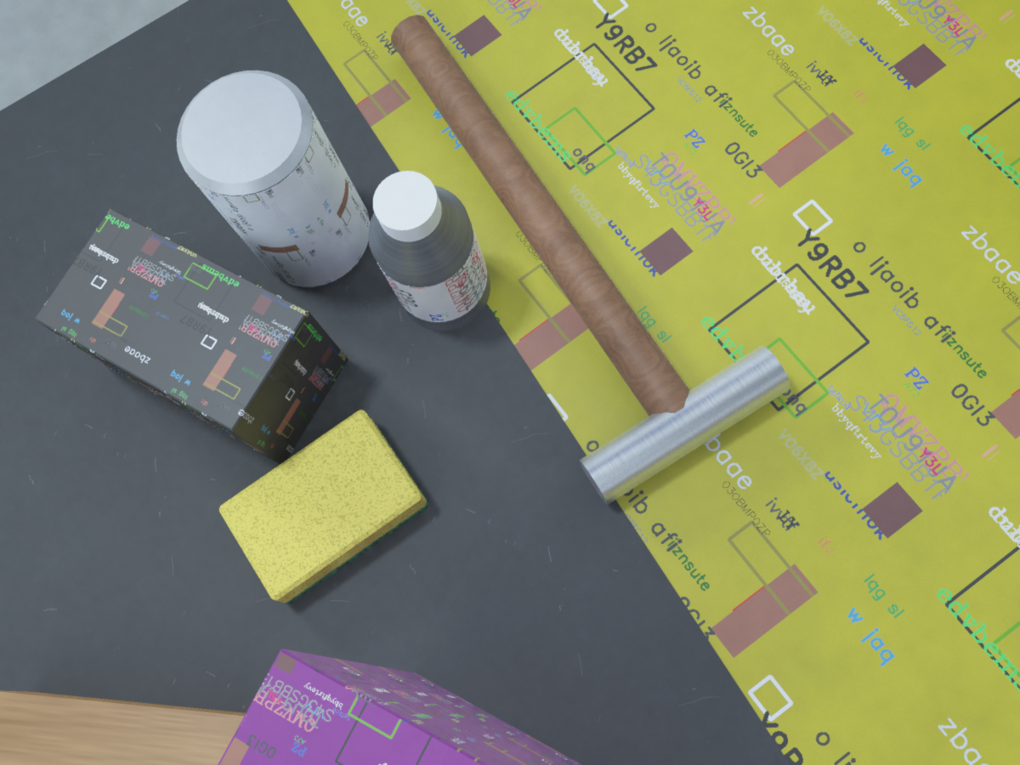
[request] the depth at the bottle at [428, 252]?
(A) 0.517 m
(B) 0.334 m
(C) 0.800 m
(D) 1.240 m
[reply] (A) 0.517 m
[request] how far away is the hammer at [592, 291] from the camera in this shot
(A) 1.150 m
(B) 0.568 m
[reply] (B) 0.568 m
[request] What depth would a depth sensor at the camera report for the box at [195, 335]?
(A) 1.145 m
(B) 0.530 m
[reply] (B) 0.530 m
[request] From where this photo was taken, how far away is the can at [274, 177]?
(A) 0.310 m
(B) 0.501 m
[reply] (B) 0.501 m
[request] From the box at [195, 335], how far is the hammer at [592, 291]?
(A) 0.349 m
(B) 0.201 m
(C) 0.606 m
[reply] (B) 0.201 m
